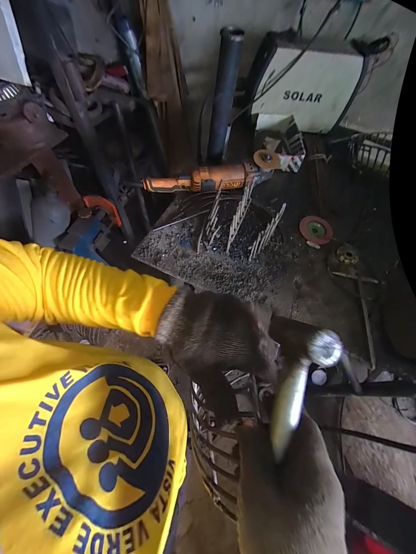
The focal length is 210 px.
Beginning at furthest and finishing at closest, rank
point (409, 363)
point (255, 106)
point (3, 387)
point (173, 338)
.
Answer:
point (255, 106)
point (409, 363)
point (173, 338)
point (3, 387)

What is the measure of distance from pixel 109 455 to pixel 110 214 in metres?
1.239

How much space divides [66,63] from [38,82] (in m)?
0.266

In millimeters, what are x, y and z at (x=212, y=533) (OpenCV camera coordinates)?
(17, 1087, 906)

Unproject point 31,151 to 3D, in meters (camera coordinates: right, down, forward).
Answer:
(-0.739, -0.528, 0.896)

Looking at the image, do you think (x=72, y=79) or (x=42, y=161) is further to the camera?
(x=42, y=161)

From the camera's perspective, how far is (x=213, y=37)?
92.9cm

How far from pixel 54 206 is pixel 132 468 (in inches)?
42.92

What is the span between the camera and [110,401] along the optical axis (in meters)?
0.240

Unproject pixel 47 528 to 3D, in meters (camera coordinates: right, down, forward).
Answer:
(-0.102, 0.159, 0.135)

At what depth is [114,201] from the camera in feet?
4.085

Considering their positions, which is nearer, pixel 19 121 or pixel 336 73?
pixel 336 73

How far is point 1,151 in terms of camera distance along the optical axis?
2.796 feet

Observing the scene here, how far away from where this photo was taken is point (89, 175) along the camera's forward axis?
1.234m

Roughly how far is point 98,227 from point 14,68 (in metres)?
0.637

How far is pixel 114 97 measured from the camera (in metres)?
0.960

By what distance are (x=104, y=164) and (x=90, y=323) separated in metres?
1.093

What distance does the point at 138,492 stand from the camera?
20.0 cm

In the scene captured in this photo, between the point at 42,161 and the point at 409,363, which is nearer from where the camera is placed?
the point at 409,363

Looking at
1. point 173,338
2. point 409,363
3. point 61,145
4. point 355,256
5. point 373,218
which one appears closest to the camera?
point 173,338

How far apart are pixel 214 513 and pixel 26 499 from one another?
120.1 cm

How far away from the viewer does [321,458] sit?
0.579ft

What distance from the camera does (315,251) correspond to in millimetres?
575
